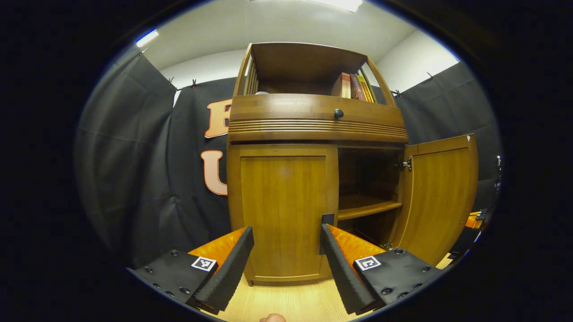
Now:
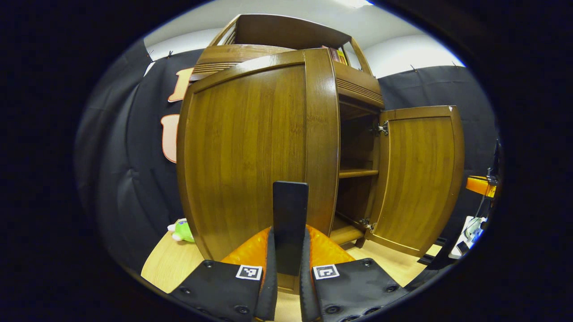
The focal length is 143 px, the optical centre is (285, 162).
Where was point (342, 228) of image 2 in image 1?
hidden
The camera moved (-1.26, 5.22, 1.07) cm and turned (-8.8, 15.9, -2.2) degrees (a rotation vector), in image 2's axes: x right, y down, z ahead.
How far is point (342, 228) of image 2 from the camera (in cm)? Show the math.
Match in image 1: hidden, so can't triangulate
Depth by eye ≈ 42.8 cm
